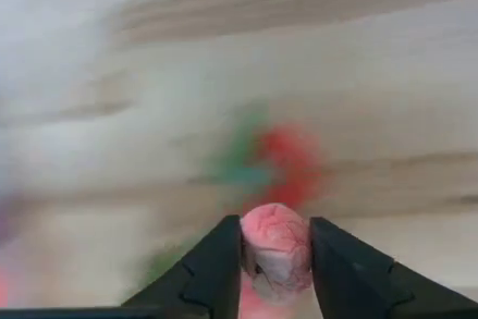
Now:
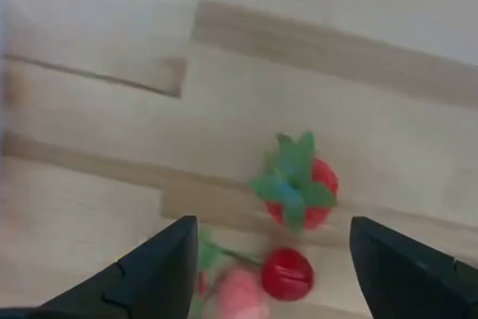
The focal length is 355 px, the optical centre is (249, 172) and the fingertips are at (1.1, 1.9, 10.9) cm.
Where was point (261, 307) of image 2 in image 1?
[273, 301]
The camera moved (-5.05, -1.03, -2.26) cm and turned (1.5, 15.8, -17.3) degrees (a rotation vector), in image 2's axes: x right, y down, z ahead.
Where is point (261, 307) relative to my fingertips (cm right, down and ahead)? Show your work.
In image 1: (273, 301)
Lens distortion: small
Corrected for the turn = (273, 301) rotated by (-1.5, -15.8, 17.3) degrees = (132, 303)
Disparity in x = 132 - 261 = -129 px
Pixels from centre = 132 - 249 = -117 px
Depth = (focal length * move right - pixels from centre * move ahead) / disparity = (355 * (-5.05) - (-117) * (-2.26)) / (-129) = (-1792.75 - 264.42) / (-129) = -2057.17 / (-129) = 15.9 cm
Right of the camera = (x - centre x) * depth / focal length = (261 - 249) * 15.9 / 355 = 0.5 cm
Down from the camera = (y - centre y) * depth / focal length = (307 - 172) * 15.9 / 355 = 6.0 cm
Offset = (right, down, depth) - fingertips = (0.5, 6.0, 15.9) - (1.1, 1.9, 10.9) = (-0.6, 4.1, 5.0) cm
Would closing now pinch that exact spot? no
